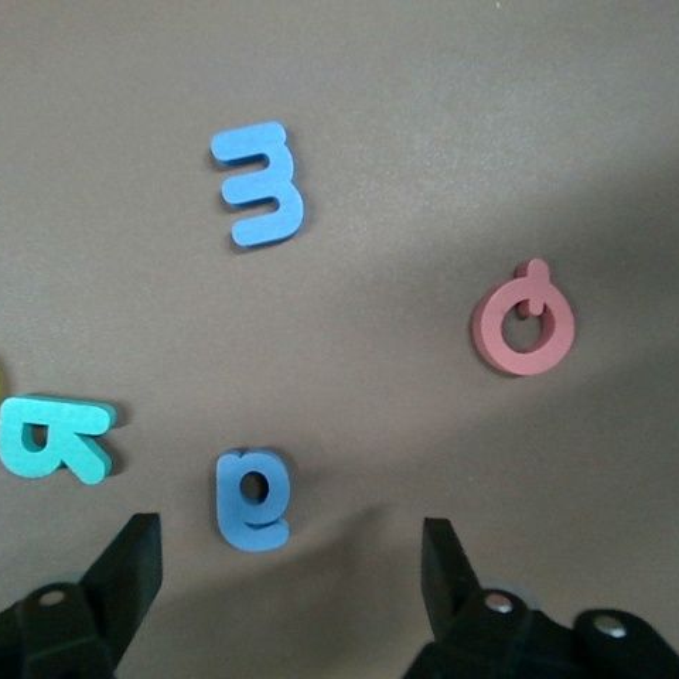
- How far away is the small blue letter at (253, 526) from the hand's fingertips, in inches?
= 0.9
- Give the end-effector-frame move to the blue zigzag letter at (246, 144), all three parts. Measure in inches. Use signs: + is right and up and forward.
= [-0.6, 4.9, 0.7]
